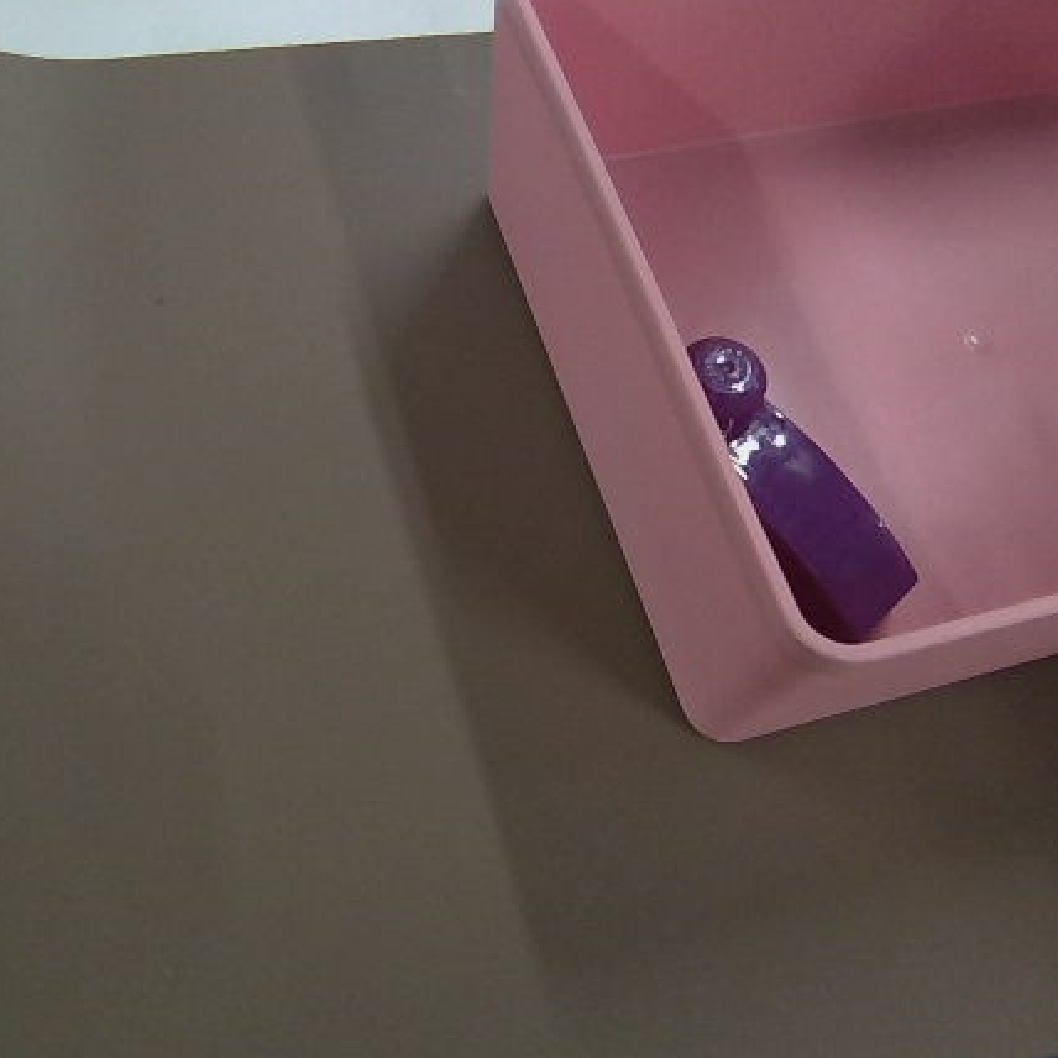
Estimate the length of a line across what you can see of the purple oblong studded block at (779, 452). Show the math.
Actual size ~ 9.5 cm
Endpoints: (715, 339), (878, 624)
Apparent size = sqrt((878 - 715)**2 + (624 - 339)**2) = 328 px
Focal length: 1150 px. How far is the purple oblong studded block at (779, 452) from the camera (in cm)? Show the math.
Depth = focal length * actual size / apparent size = 1150 * 9.5 / 328 = 33.3 cm
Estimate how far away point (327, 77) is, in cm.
44.2
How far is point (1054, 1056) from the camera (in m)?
0.308
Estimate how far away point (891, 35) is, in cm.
42.0
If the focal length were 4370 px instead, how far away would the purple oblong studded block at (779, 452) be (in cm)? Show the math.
Depth = focal length * actual size / apparent size = 4370 * 9.5 / 328 = 126.6 cm
